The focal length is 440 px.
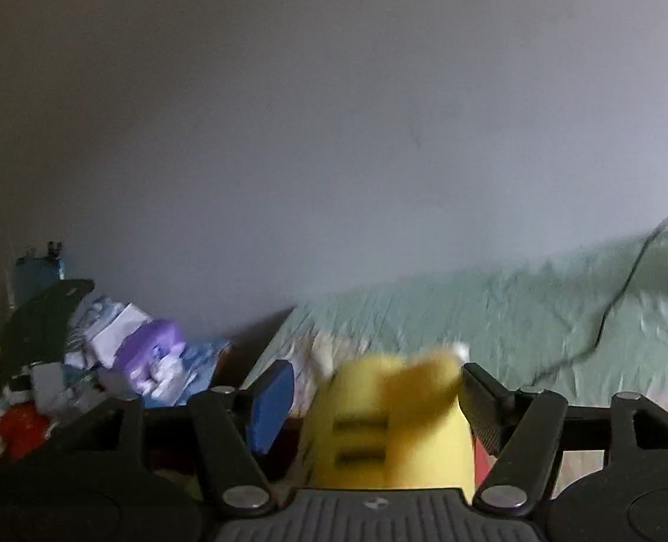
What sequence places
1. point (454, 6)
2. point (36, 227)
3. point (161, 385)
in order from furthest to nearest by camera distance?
point (36, 227) → point (161, 385) → point (454, 6)

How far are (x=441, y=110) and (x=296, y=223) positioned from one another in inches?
10.80

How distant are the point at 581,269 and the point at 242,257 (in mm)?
526

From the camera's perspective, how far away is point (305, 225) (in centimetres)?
66.4

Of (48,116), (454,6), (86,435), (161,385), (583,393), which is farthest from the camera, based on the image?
(48,116)

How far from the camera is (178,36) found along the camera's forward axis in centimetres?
57.5

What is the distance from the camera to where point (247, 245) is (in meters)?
0.714

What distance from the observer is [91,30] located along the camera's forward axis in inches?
23.91

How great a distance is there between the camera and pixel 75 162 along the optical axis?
0.749 meters

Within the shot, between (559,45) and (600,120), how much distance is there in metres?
0.111

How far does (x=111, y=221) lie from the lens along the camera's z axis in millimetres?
784

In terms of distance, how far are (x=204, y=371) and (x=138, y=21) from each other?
57.2 centimetres

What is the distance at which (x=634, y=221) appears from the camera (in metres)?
0.507

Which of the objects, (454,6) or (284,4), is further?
(284,4)

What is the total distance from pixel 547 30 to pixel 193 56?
1.636ft

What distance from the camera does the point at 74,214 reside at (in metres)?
0.812

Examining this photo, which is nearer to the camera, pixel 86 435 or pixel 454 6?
pixel 86 435

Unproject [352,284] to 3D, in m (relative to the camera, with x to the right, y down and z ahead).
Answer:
(0.029, 0.022, 0.689)

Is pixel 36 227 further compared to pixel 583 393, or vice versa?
pixel 36 227

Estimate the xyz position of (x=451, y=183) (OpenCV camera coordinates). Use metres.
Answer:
(0.157, -0.117, 0.569)

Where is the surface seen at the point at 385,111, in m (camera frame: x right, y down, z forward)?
(0.065, -0.209, 0.549)

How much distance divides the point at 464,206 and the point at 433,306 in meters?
0.143

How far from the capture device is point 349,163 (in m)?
0.599
